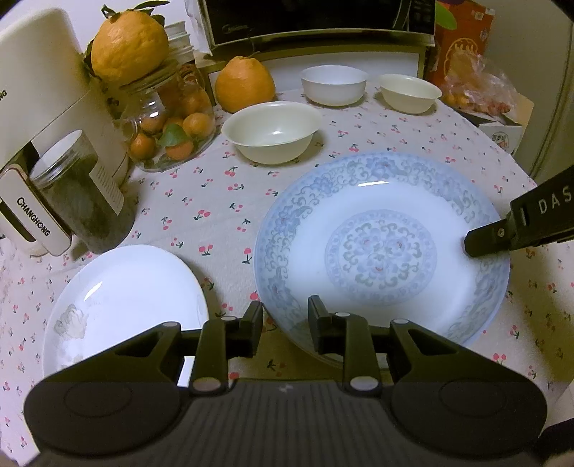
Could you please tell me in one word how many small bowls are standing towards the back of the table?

Three

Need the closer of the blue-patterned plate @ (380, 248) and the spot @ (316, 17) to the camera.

The blue-patterned plate

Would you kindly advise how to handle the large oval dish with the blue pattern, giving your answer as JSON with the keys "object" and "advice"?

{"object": "large oval dish with blue pattern", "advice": "Grip it firmly by the rim, keep it level and set it down gently, as it may chip or break."}

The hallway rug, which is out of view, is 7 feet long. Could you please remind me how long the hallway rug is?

7 feet long

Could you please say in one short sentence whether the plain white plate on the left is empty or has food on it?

The plain white plate is empty.

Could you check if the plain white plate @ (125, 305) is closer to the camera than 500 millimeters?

Yes

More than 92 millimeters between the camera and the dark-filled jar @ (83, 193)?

Yes

